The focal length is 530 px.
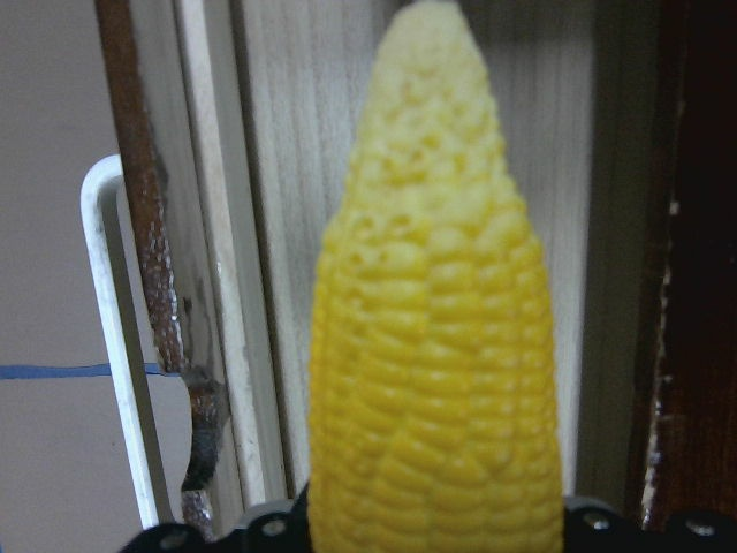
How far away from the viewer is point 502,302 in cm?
10.4

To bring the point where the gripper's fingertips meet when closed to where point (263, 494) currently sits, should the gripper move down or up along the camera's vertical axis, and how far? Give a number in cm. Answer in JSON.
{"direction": "down", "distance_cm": 2.5}

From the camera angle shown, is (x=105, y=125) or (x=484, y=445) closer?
(x=484, y=445)

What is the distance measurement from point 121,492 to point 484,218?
14.91 inches

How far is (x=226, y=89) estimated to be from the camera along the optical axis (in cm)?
17.4

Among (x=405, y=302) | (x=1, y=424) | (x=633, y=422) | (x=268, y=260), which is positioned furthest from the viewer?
(x=1, y=424)

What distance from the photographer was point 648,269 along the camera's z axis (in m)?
0.165

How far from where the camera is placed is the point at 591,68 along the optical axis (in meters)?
0.189

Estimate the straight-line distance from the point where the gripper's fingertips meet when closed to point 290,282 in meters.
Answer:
0.085

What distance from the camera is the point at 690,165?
0.148 metres

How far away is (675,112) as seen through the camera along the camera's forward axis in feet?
0.484

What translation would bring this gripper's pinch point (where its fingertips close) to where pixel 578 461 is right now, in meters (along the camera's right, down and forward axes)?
(0.079, 0.024, 0.077)

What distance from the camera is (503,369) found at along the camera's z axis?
10.5cm

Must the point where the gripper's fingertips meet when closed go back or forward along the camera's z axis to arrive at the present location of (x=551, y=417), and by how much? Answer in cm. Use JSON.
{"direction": "back", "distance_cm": 4.8}

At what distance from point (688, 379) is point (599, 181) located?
7.6 cm

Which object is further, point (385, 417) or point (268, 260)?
point (268, 260)

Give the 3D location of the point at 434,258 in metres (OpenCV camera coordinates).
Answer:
(0.012, -0.004, 0.101)

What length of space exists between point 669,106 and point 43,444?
0.413 m

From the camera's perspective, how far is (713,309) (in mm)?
155

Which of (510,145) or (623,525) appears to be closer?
(623,525)

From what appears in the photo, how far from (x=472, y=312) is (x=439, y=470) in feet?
0.102

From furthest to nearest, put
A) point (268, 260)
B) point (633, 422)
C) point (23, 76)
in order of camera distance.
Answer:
1. point (23, 76)
2. point (268, 260)
3. point (633, 422)

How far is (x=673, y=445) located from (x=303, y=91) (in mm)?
170

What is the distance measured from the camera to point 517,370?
10.6 centimetres

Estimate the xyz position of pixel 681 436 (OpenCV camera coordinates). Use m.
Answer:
(0.097, 0.049, 0.166)

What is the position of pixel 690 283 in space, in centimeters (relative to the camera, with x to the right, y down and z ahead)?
(9.3, 0.2, 15.5)

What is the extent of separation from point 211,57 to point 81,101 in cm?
20.0
